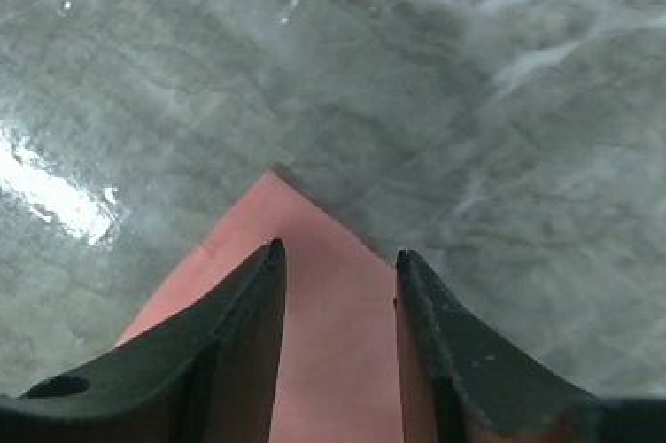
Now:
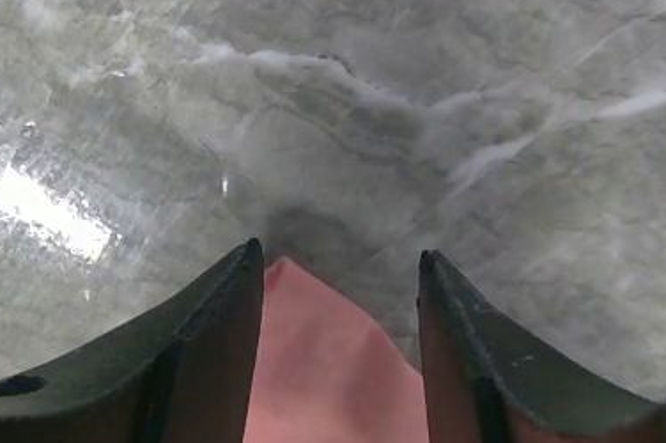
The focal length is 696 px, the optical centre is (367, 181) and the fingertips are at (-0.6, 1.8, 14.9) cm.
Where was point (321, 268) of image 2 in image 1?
[354, 170]
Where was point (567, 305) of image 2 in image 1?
[604, 225]
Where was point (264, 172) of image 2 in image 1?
[303, 65]
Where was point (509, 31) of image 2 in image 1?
out of view
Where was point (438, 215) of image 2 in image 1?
[478, 121]
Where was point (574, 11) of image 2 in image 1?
out of view
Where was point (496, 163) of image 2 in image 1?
[540, 70]
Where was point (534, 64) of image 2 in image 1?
out of view
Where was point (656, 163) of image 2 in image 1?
out of view
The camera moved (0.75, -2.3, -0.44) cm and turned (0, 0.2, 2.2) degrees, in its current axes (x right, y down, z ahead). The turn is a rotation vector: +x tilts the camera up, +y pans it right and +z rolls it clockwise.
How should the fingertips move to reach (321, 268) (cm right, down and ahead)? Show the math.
Match in image 1: (354, 170)
Lens distortion: small
Corrected for the turn = (354, 170) rotated by (0, -0.2, -2.2) degrees = (351, 171)
Disparity in y = 171 - 268 = -97 px
Pixels from centre = 171 - 181 = -10 px
Depth = (focal length · move down - pixels from centre · move ahead) / disparity = (696 · (-2.3) - (-10) · (-0.44)) / (-97) = (-1600.8 - 4.4) / (-97) = -1605.2 / (-97) = 16.5 cm
Right of the camera = (x - centre x) · depth / focal length = (321 - 367) · 16.5 / 696 = -1.1 cm
Down from the camera = (y - centre y) · depth / focal length = (268 - 181) · 16.5 / 696 = 2.1 cm
From the fingertips = (right, down, depth) - fingertips = (-1.1, 2.1, 16.5) - (-0.6, 1.8, 14.9) = (-0.5, 0.3, 1.6) cm
Between the fingers? maybe
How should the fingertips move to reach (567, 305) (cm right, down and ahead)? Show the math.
Match in image 1: (604, 225)
Lens distortion: small
Corrected for the turn = (604, 225) rotated by (0, -0.2, -2.2) degrees = (603, 216)
Disparity in y = 216 - 305 = -89 px
Pixels from centre = 216 - 181 = 35 px
Depth = (focal length · move down - pixels from centre · move ahead) / disparity = (696 · (-2.3) - 35 · (-0.44)) / (-89) = (-1600.8 - (-15.4)) / (-89) = -1585.4 / (-89) = 17.8 cm
Right of the camera = (x - centre x) · depth / focal length = (567 - 367) · 17.8 / 696 = 5.1 cm
Down from the camera = (y - centre y) · depth / focal length = (305 - 181) · 17.8 / 696 = 3.2 cm
From the fingertips = (right, down, depth) - fingertips = (5.1, 3.2, 17.8) - (-0.6, 1.8, 14.9) = (5.7, 1.4, 2.9) cm
Between the fingers? no
